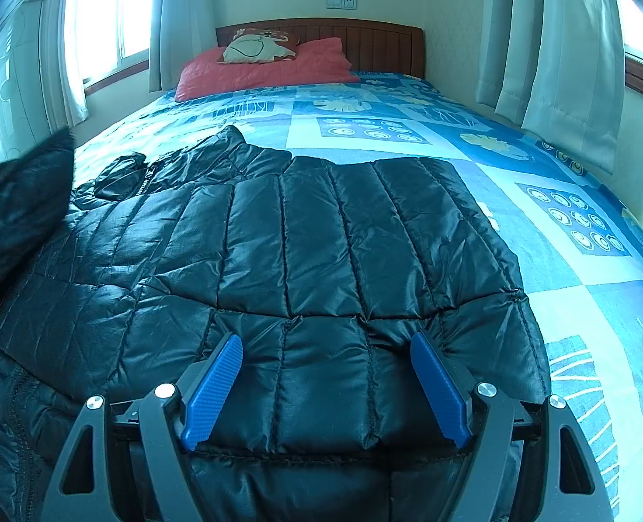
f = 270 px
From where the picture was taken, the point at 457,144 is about 0.353 metres away.
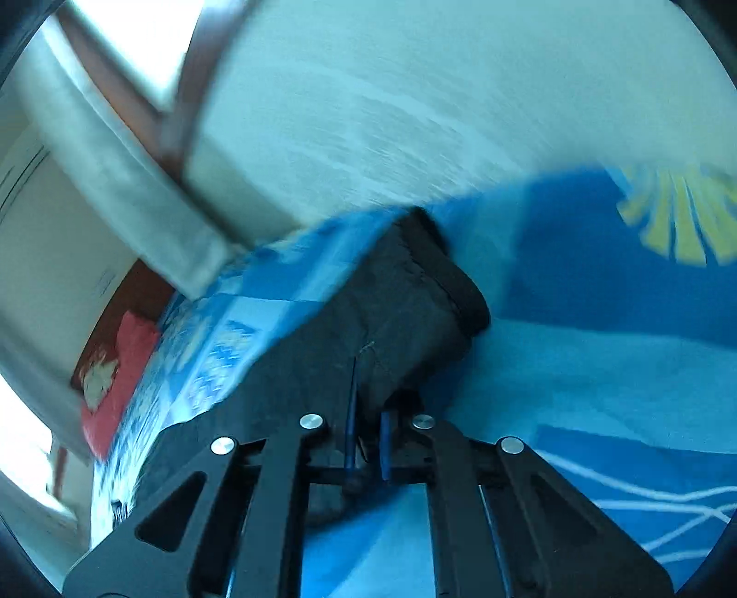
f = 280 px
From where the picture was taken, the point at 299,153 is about 0.279 metres away.
